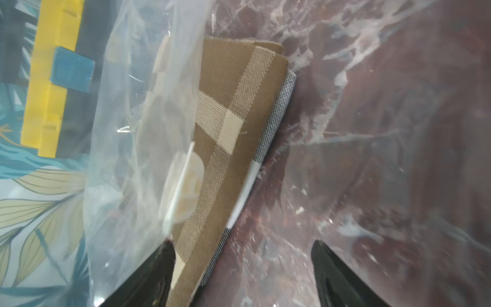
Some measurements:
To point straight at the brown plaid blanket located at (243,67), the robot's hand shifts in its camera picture up.
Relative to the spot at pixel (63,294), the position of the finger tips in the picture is higher.
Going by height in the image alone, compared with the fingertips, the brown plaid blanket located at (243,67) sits higher.
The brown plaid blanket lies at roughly 15.5 cm from the camera.
